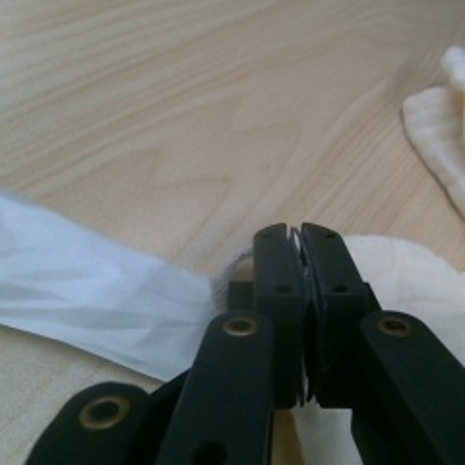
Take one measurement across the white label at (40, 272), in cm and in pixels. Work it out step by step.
Physical size ≈ 2.9 cm
Opposite edges: (22, 329), (60, 215)
Apparent size = √((60 − 22)² + (329 − 215)²) = 120 px
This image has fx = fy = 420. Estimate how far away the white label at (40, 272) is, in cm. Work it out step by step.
Distance from the camera = focal length × physical size ÷ apparent size = 420 × 2.9 ÷ 120 = 10.2 cm
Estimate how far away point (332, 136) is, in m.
0.16
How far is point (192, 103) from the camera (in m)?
0.14
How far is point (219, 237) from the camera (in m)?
0.12
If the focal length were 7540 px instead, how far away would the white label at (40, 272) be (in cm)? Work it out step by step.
Distance from the camera = focal length × physical size ÷ apparent size = 7540 × 2.9 ÷ 120 = 182.2 cm
